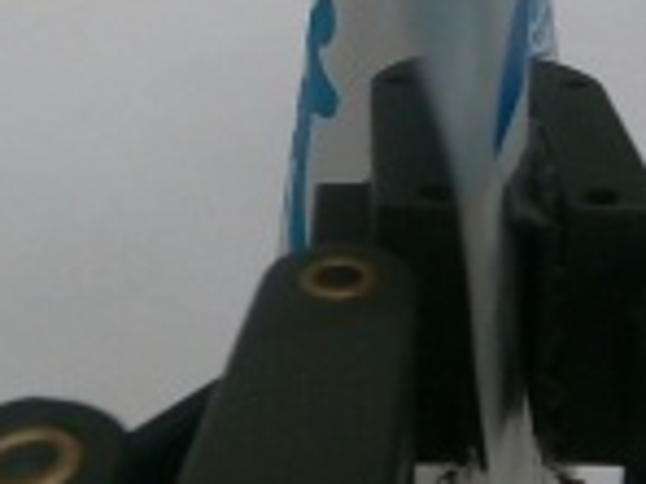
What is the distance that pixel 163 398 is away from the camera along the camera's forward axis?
0.222 metres

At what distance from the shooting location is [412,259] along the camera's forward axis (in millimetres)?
84

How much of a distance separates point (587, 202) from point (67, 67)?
0.765 ft

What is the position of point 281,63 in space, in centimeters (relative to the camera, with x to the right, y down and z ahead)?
(-1.2, -5.6, 29.6)

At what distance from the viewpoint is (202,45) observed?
29.8 centimetres

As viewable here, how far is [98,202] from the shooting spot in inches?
10.10

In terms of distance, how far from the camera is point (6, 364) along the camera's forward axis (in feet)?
0.740

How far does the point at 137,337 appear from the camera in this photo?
231mm

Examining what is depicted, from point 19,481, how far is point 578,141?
59 mm

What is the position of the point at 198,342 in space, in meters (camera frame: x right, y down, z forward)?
(-0.029, 0.023, 0.232)

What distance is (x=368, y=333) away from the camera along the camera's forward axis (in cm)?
7.1

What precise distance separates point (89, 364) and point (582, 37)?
19.3 cm

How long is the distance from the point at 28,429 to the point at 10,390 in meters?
0.164

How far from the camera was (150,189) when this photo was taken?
0.261 m

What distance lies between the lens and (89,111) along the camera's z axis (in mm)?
278

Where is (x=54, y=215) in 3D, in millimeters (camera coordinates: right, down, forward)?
(-69, -7, 253)
